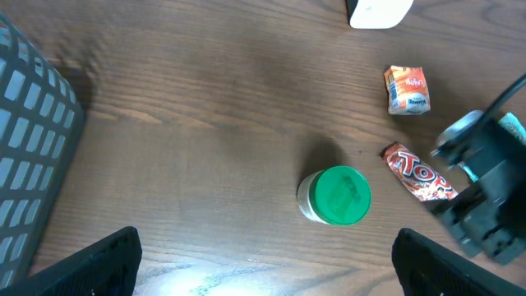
I'd like to know the width of the small orange-and-white packet at pixel <406, 85>. Answer in inches. A rough figure will do. Tell me briefly.

The true width of the small orange-and-white packet at pixel <406, 85> is 2 inches.

please estimate depth for the small orange-and-white packet at pixel <406, 85>
Answer in inches. A rough figure will do. Tell me briefly.

The z-distance from the camera to the small orange-and-white packet at pixel <406, 85> is 16 inches.

